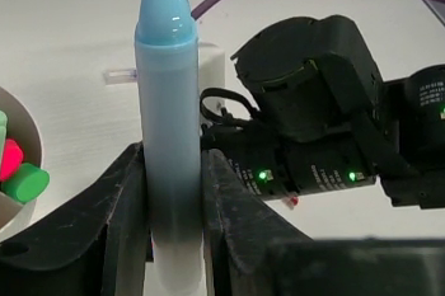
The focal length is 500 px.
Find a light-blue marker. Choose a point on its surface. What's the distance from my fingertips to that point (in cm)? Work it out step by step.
Where the fingertips would meet: pixel (175, 157), depth: about 14.9 cm
Light-blue marker: pixel (167, 108), depth: about 11.5 cm
Ahead = object depth - fingertip depth = 11.5 - 14.9 = -3.4 cm
Right of the fingertips: about -0.1 cm
Down from the fingertips: about -1.5 cm
Distance = sqrt(ahead^2 + right^2 + down^2) = sqrt((-3.4)^2 + (-0.1)^2 + (-1.5)^2) = 3.7 cm
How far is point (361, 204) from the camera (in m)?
0.548
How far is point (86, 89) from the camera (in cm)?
51.4
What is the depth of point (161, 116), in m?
0.116
